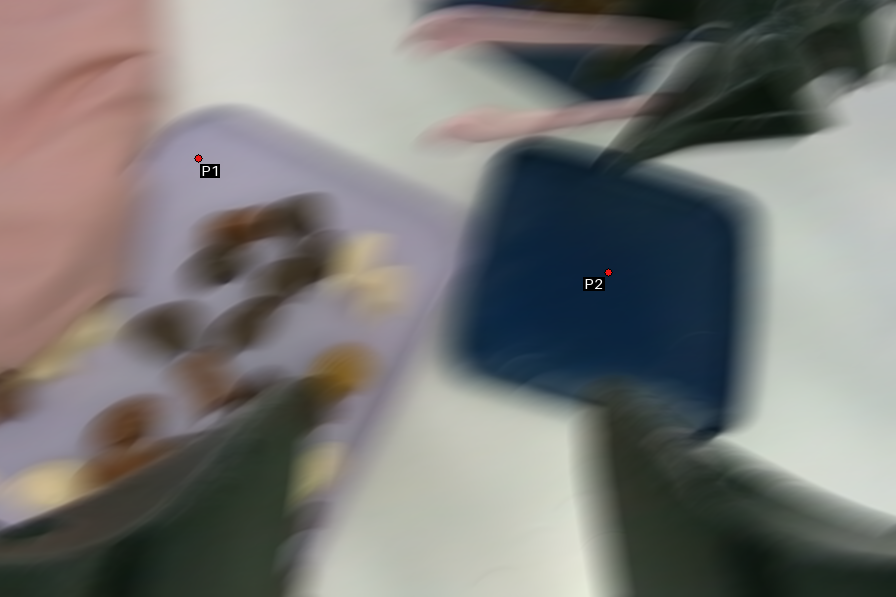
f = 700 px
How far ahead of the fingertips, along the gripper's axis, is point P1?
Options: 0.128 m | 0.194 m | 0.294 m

0.294 m

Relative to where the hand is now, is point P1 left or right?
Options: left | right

left

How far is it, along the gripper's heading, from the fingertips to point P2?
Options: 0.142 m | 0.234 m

0.234 m

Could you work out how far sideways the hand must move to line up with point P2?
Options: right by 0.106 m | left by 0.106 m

right by 0.106 m

